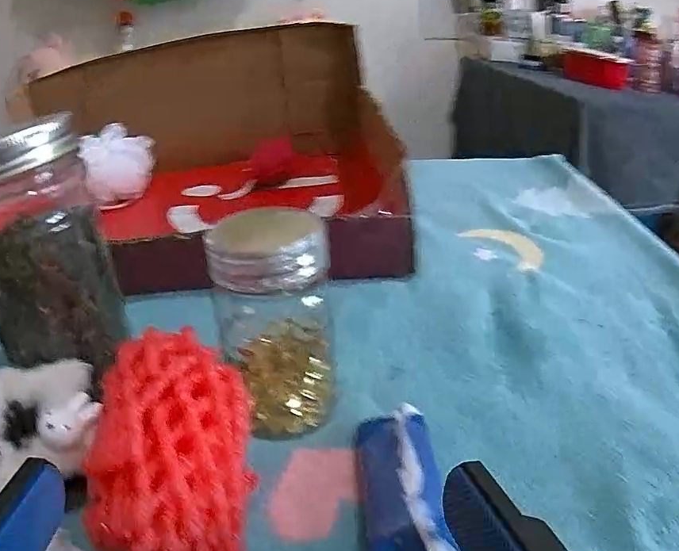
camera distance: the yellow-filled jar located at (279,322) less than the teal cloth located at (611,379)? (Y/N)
Y.
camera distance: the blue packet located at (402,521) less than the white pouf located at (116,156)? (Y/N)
Y.
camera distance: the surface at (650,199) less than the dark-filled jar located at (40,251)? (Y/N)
N.
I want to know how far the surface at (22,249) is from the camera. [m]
Approx. 0.142 metres.
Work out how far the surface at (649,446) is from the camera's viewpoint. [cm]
Approx. 16.2 centimetres.
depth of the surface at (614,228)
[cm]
Approx. 33.8 centimetres.
